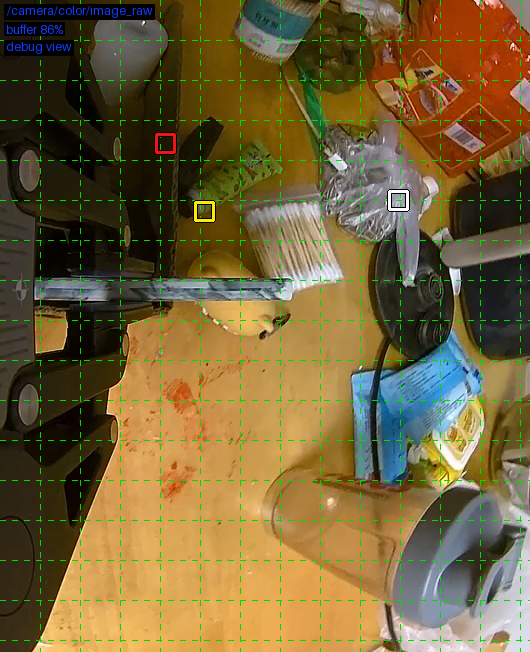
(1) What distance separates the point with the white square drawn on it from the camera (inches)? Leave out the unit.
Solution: 14.5
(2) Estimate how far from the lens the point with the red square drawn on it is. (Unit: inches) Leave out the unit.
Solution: 8.8
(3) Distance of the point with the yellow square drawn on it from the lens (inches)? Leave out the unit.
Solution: 11.3
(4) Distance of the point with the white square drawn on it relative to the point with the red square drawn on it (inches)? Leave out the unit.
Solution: 9.6
